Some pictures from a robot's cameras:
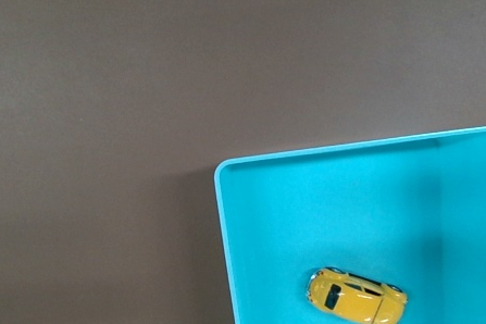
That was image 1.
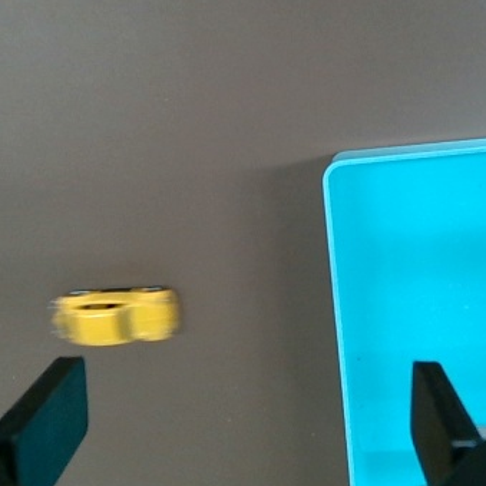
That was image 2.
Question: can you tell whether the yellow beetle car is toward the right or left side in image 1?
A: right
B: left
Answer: A

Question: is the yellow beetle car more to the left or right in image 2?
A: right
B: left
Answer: B

